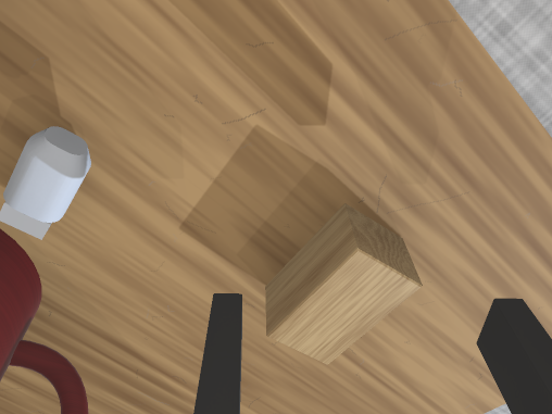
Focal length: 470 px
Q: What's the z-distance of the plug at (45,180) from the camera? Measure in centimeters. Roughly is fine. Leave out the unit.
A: 15
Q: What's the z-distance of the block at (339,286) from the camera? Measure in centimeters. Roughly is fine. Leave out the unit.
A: 16
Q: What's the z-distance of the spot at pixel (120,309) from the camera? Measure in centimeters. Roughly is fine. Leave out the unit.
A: 20
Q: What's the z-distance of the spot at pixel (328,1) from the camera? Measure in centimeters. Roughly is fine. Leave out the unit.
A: 14
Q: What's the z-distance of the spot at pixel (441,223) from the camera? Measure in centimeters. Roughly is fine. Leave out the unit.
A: 18
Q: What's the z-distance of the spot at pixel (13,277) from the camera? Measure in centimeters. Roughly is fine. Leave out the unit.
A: 17
